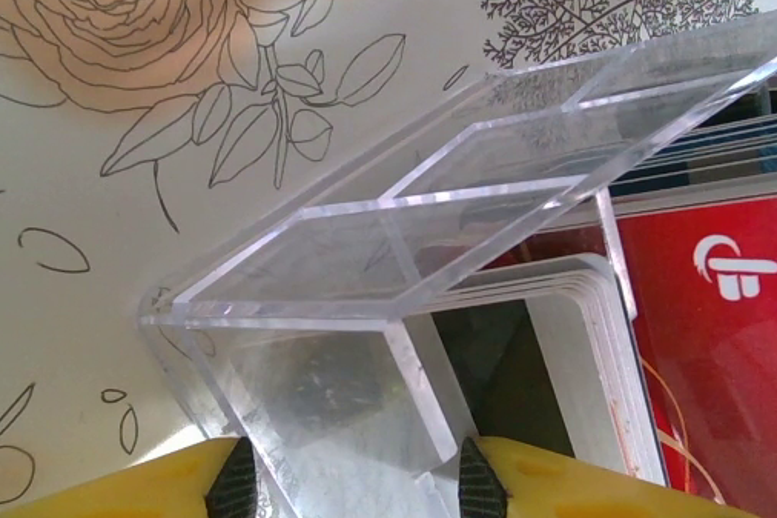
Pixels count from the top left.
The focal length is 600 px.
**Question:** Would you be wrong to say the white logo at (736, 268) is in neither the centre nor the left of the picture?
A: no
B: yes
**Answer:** A

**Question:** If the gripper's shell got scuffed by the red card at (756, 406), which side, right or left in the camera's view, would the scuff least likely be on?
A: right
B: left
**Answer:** B

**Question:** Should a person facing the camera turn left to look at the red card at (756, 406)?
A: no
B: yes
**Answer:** B

